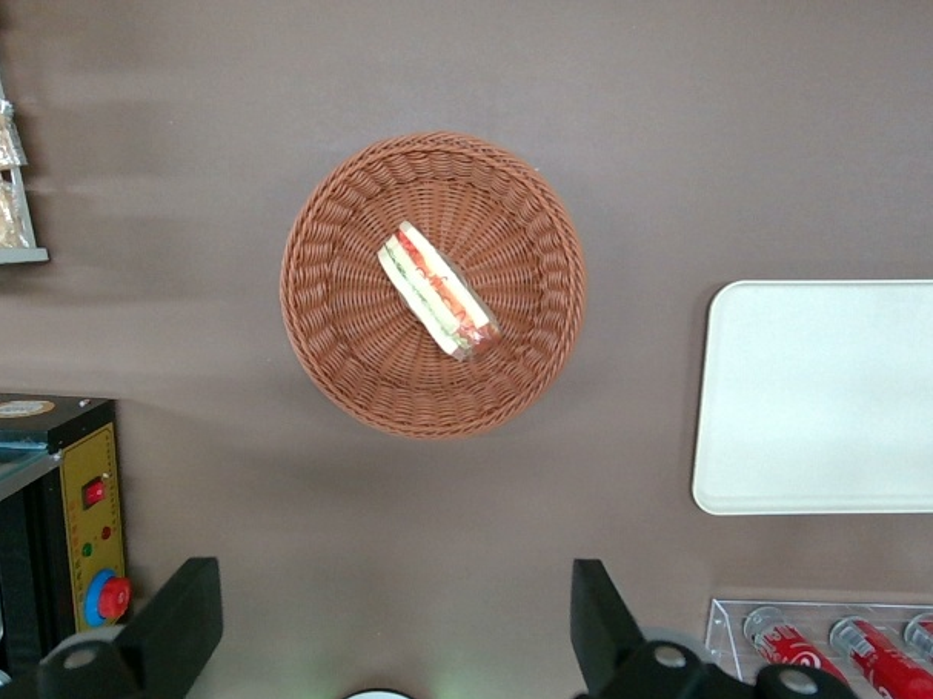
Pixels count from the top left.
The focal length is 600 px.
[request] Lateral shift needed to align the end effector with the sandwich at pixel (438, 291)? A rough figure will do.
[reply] 9 millimetres right
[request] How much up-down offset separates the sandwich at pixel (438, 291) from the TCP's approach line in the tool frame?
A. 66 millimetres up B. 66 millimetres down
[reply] A
